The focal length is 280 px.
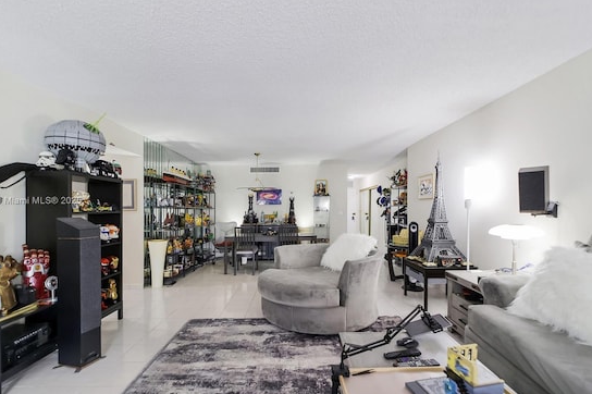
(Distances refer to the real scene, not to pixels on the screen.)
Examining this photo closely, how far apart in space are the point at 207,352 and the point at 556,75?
148 inches

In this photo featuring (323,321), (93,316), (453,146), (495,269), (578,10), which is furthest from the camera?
(453,146)

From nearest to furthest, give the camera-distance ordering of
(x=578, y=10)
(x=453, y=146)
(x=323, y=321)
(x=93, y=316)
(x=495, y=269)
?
(x=578, y=10) → (x=93, y=316) → (x=323, y=321) → (x=495, y=269) → (x=453, y=146)

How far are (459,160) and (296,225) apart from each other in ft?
12.3

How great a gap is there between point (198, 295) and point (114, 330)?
126cm

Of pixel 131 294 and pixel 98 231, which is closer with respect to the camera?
pixel 98 231

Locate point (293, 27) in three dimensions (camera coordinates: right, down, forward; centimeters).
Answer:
(-2, -108, 180)

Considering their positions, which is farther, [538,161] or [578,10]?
[538,161]

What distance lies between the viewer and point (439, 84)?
267 cm

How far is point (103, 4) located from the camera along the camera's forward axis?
157 cm

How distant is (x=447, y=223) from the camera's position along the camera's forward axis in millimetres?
4007

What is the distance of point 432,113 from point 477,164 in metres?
0.83

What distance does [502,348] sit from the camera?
1633 millimetres

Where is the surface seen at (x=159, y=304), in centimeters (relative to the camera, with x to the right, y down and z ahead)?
(-180, 141, 361)

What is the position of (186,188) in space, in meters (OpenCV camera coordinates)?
(-2.36, -0.17, 5.97)

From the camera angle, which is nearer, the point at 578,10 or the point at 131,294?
the point at 578,10

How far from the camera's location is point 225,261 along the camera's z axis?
5390mm

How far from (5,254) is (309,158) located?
527 centimetres

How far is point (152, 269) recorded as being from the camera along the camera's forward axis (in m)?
4.42

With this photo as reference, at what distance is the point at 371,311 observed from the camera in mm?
2857

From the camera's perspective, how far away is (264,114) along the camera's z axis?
349 cm

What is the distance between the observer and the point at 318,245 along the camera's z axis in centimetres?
371

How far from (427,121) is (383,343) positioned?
3.19 meters
